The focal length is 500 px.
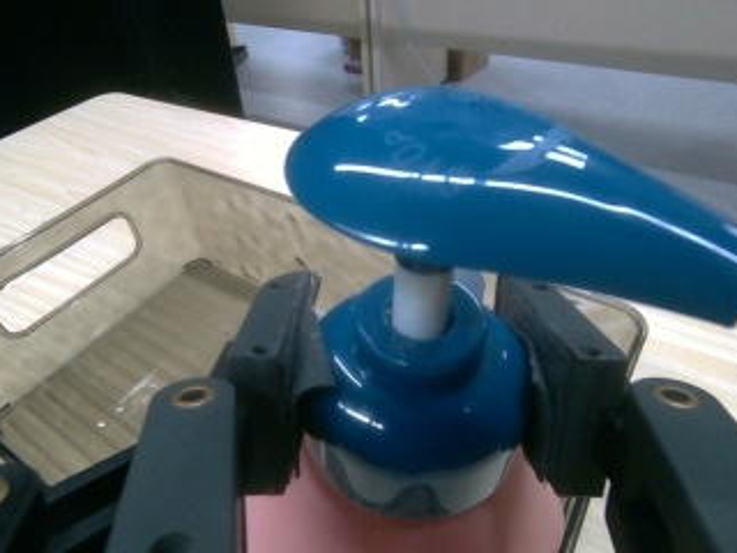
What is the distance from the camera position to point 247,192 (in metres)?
0.26

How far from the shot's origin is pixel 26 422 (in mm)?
247

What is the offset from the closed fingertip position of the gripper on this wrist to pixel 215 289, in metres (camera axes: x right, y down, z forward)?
(-0.103, 0.002, 0.200)

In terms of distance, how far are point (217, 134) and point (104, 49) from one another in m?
0.81

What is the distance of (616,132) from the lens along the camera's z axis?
1741 mm

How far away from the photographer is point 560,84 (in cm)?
205.8

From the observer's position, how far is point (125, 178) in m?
0.27

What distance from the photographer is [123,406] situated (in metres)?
0.25

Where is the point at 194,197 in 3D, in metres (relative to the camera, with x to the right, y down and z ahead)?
(-0.102, -0.047, 0.291)

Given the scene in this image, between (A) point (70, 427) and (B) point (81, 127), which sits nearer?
(A) point (70, 427)

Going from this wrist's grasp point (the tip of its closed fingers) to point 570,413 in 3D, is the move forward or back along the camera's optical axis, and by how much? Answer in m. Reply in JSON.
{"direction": "back", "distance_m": 0.043}

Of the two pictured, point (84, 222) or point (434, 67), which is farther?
point (434, 67)

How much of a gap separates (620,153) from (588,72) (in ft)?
2.18

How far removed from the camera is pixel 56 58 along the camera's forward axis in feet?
3.19

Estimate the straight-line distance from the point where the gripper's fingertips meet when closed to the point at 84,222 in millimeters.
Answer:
215

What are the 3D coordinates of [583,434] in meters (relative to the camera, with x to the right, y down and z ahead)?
(0.030, 0.022, 0.070)

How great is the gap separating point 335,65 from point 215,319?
2330 millimetres

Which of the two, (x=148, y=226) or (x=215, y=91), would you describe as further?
(x=215, y=91)

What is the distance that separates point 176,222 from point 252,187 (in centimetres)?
7.5

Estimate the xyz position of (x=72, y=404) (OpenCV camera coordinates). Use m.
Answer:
(-0.154, 0.066, 0.255)

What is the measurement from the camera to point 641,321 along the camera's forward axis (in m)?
0.18

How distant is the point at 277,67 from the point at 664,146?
1.71 meters

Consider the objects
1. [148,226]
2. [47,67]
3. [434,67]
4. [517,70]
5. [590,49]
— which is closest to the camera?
[148,226]

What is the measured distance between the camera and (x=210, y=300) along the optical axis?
305mm

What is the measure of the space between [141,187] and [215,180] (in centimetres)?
4.6

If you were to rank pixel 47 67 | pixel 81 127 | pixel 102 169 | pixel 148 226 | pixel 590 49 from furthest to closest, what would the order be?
pixel 590 49, pixel 47 67, pixel 81 127, pixel 102 169, pixel 148 226

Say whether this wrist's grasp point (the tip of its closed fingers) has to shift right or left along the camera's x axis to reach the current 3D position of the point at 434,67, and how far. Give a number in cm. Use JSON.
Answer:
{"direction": "right", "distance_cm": 23.5}
